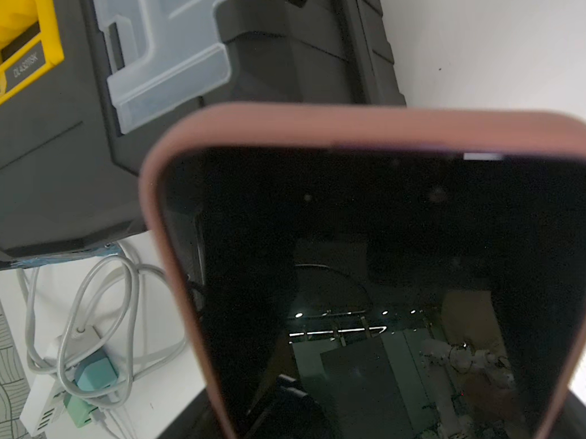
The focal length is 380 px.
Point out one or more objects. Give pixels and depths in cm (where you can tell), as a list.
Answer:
- screen (394, 321)
- toolbox (170, 54): 19.1 cm

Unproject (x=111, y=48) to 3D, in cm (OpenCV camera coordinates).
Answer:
(-9.0, -8.4, 21.7)

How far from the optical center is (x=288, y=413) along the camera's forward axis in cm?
9.9

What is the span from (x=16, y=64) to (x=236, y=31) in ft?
0.607

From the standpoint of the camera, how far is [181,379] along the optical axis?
523mm

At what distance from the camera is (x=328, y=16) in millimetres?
200

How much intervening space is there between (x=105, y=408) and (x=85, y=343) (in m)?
0.087

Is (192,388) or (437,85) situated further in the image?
(192,388)

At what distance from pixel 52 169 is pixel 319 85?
177 mm

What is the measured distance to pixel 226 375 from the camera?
0.277 feet

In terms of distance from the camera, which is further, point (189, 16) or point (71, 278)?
point (71, 278)

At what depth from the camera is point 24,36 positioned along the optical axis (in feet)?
0.989

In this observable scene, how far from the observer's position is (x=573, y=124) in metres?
0.047

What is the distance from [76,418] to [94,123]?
1.764ft

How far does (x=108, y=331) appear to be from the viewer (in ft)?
1.911

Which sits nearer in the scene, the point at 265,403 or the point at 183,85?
the point at 265,403

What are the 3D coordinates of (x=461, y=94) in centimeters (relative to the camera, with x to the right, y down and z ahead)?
(13.4, -9.3, 27.6)

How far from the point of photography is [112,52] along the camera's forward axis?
217 millimetres
